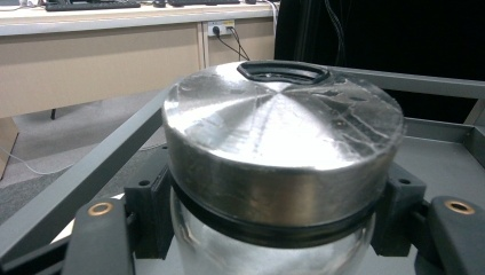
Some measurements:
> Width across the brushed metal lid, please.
5 cm
